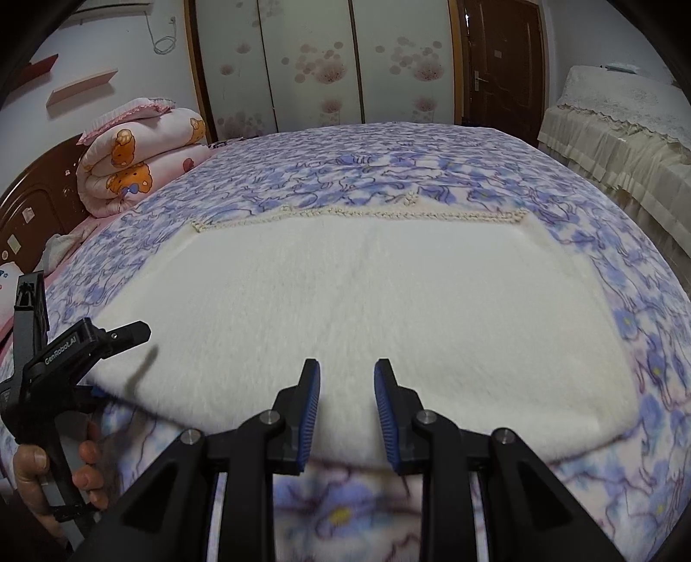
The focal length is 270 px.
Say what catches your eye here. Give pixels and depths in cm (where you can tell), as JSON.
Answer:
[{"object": "purple cat-print blanket", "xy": [388, 172], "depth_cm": 49.2}, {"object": "rolled pink quilt", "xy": [142, 160], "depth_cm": 75.5}, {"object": "cream fleece garment", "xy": [367, 302], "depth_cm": 21.7}, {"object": "lace cover", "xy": [626, 143]}]

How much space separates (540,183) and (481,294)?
453 mm

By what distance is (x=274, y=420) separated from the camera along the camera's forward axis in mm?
76

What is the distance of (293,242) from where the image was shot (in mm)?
294

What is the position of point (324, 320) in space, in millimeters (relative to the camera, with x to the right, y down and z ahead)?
(-17, 18, 204)

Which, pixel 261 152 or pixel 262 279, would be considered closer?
pixel 262 279

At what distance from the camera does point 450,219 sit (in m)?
0.31

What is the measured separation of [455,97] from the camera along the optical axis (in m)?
1.41

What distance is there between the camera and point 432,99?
1462 millimetres

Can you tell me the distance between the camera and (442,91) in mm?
1397

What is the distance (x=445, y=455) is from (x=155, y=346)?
248 millimetres

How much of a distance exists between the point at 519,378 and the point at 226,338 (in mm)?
226

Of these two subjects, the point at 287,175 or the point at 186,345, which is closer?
the point at 186,345

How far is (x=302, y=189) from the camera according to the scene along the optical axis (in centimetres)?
47.6

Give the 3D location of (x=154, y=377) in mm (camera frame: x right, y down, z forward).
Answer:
(-164, 68, 175)

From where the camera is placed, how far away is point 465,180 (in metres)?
0.44

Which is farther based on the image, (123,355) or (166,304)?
(166,304)

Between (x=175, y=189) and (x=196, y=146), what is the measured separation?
0.60 metres
